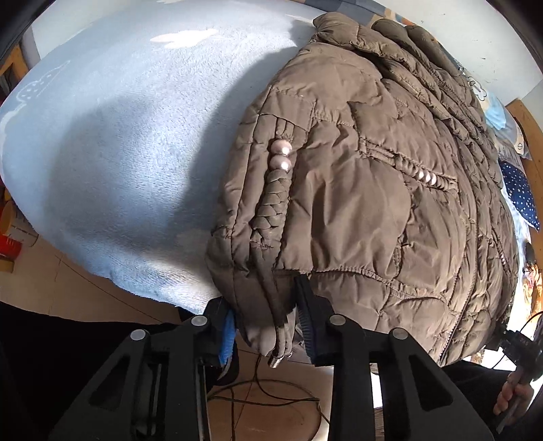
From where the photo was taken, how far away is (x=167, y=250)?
0.370 ft

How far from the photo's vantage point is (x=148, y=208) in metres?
0.110

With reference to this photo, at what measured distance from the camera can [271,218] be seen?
9.7cm

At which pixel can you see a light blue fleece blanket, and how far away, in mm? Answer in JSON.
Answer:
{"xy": [118, 153], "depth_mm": 108}

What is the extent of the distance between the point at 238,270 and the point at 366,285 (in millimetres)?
71

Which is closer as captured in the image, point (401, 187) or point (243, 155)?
point (243, 155)

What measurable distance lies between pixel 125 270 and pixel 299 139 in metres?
0.133

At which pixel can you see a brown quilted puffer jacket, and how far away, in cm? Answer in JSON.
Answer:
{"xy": [373, 163], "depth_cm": 11.9}

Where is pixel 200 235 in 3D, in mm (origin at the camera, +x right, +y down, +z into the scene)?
(-41, 5, 117)

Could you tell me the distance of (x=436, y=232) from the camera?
0.120m

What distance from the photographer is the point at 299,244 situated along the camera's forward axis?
0.100 m

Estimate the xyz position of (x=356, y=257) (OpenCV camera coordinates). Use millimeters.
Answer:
(47, 17, 106)

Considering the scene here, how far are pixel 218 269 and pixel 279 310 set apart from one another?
34 mm

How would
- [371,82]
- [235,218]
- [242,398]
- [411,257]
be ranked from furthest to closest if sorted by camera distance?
[242,398] > [371,82] > [411,257] > [235,218]

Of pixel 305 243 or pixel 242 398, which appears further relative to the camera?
pixel 242 398

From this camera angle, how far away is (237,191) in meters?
0.095

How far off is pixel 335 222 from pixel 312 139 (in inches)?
1.96

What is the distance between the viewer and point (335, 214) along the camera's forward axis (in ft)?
0.349

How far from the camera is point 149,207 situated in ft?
0.360
